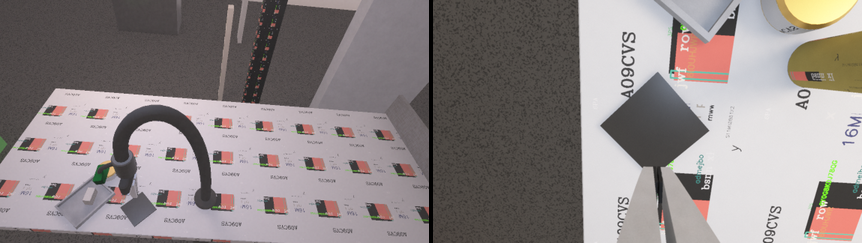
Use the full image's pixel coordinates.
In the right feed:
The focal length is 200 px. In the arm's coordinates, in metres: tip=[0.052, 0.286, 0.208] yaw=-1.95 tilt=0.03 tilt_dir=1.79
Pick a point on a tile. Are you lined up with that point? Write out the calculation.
Tile: at (654, 124)
Spot straight below the gripper: (653, 132)
Error right in the image ≈ 0.001 m
Error up in the image ≈ 0.011 m
Image right, in the arm's axes = (cos(yaw), sin(yaw)) = (cos(-1.95), sin(-1.95)) = (-0.370, -0.929)
Image up, in the arm's axes = (-sin(yaw), cos(yaw)) = (0.929, -0.370)
Move = error right × image right + error up × image up = 0.001 × (-0.370, -0.929) + 0.011 × (0.929, -0.370) = (0.010, -0.005) m
Goal = tip + move = (0.052, 0.286) + (0.010, -0.005) = (0.062, 0.281) m
Length of the move = √(0.010² + (-0.005)²) = 0.011 m
Lined up (within 0.02 m)? 0.011 < 0.02, so yes
